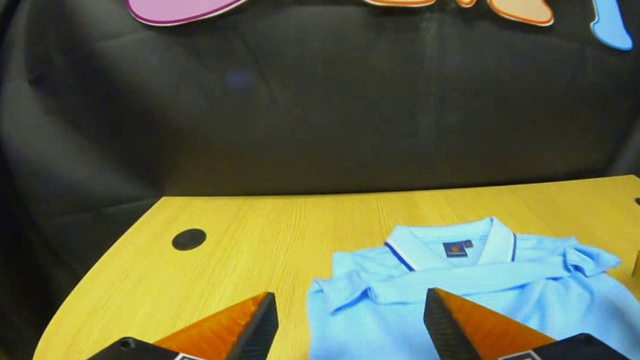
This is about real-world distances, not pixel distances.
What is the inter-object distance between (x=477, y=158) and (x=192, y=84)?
1.499 ft

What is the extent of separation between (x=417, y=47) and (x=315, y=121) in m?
0.186

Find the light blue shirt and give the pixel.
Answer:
(405, 354)

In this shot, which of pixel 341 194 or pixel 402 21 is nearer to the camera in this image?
pixel 402 21

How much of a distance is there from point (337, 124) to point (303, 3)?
20.4cm

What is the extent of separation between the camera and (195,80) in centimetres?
36.7

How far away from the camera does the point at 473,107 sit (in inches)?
14.53

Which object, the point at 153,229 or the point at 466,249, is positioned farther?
the point at 153,229

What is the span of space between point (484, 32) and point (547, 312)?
41.5cm

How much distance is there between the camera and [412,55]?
0.342m

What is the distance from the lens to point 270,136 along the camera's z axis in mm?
406

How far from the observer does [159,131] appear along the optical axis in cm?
40.3

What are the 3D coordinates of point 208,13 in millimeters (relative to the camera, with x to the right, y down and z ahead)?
(-166, -265, 321)

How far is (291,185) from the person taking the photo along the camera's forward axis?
442 millimetres

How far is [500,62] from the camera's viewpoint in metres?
0.332

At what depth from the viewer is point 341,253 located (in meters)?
0.306

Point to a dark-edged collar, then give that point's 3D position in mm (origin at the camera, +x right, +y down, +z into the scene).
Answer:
(450, 246), at (149, 88, 297)

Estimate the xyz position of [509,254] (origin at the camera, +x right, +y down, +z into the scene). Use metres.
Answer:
(0.212, 0.097, 0.262)

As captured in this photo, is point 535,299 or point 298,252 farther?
point 298,252
